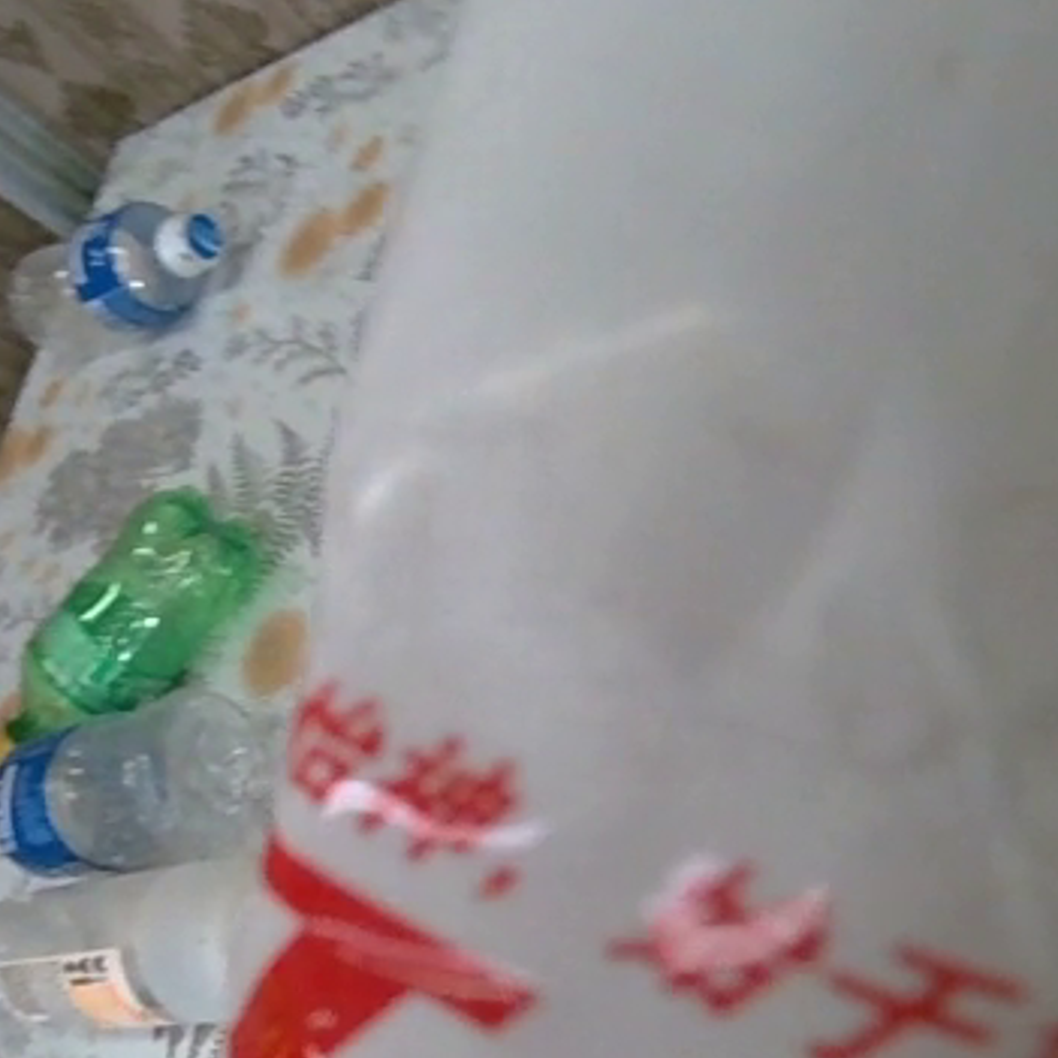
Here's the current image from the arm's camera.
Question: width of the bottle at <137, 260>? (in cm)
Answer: 5.8 centimeters.

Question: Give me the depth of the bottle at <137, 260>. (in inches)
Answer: 25.0 inches.

